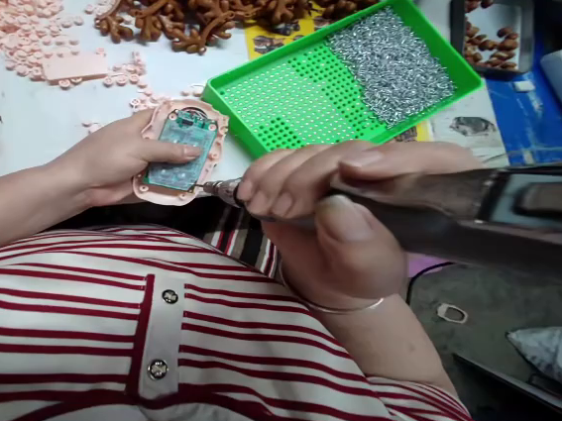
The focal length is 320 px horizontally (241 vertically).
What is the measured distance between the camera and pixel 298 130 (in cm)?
31.5

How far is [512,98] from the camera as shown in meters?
0.447

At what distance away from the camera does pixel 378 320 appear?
0.253 m

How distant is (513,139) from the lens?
0.449 meters

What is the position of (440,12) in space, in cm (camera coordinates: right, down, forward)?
(17.5, -30.1, 40.0)

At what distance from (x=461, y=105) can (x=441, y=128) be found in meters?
0.050

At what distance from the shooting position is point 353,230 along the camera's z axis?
0.114m

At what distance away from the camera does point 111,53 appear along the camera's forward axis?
24.1 centimetres

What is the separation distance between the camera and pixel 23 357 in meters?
0.133

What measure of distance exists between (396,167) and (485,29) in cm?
44.8

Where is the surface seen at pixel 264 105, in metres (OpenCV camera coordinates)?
(-0.016, -0.133, 0.300)

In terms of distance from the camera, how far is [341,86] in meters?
0.334

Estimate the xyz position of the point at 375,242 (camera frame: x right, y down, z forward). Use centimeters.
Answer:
(2.6, 1.2, 11.7)

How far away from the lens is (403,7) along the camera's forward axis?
33.7 centimetres
